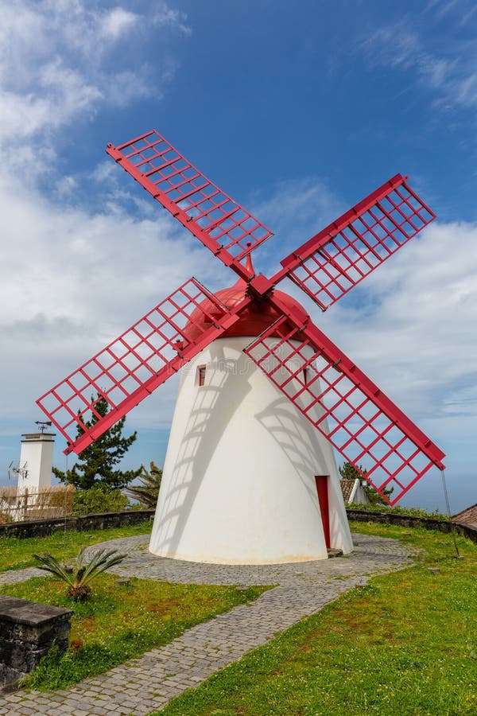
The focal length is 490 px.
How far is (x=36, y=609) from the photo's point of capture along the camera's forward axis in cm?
491

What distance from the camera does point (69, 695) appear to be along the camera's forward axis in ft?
14.5

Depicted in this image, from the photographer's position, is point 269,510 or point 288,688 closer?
point 288,688

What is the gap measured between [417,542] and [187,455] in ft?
23.4

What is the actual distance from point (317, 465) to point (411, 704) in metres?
7.20

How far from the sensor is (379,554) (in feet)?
37.8

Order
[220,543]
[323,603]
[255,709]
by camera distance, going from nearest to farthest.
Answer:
[255,709]
[323,603]
[220,543]

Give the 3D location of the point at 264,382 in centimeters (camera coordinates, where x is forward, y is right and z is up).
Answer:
(1102, 58, -55)

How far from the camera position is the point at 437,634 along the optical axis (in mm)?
5789

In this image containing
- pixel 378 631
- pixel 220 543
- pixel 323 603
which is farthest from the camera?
pixel 220 543

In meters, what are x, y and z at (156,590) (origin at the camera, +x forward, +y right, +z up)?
(8.06, -1.36, -3.84)

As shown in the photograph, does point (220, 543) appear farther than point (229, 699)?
Yes

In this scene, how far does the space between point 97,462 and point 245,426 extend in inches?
771

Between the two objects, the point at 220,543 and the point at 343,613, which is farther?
the point at 220,543

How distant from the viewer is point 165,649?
5.59 metres

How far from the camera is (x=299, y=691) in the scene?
14.4 ft

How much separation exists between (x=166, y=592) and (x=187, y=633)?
194 cm

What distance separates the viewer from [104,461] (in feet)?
92.9

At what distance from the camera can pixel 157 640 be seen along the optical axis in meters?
5.80

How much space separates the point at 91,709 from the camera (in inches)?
165

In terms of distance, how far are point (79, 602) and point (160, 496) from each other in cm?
482

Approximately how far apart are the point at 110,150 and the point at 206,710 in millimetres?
10890

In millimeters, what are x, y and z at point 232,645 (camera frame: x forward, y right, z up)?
(5656, -69, -3328)
